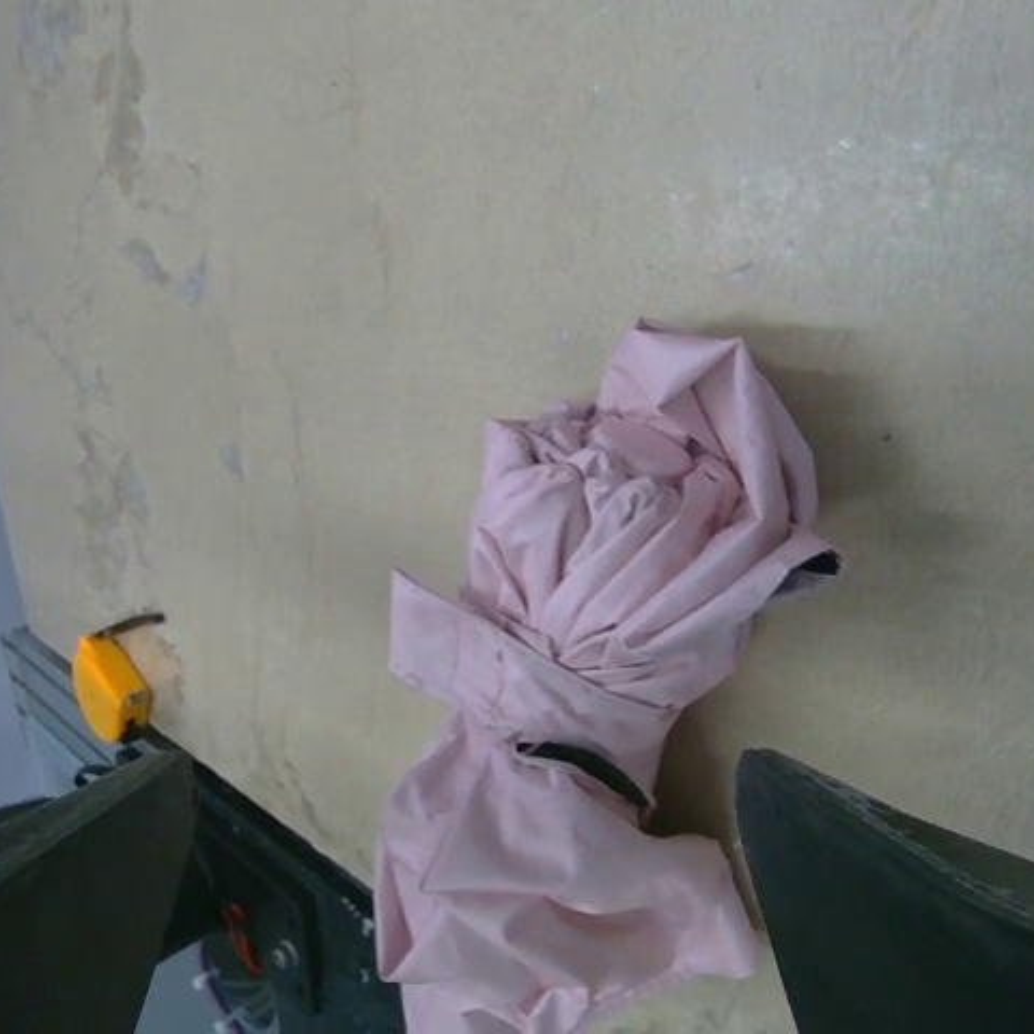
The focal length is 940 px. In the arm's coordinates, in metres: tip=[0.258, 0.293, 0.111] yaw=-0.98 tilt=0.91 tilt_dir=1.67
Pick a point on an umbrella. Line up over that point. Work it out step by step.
Umbrella: at (554, 914)
Going straight down, the gripper lands at: (663, 654)
Gap right in the picture ≈ -0.015 m
Gap up in the picture ≈ -0.066 m
Picture right, in the arm's axes = (cos(yaw), sin(yaw)) = (cos(-0.98), sin(-0.98)) = (0.557, -0.830)
Picture up, in the arm's axes = (-sin(yaw), cos(yaw)) = (0.830, 0.557)
Move = gap right · picture right + gap up · picture up = -0.015 · (0.557, -0.830) + (-0.066) · (0.830, 0.557) = (-0.063, -0.024) m
Goal = tip + move = (0.258, 0.293) + (-0.063, -0.024) = (0.195, 0.269) m
Distance to move = √((-0.063)² + (-0.024)²) = 0.067 m
Lined up before moving (within 0.02 m)? 0.067 ≥ 0.02, so no
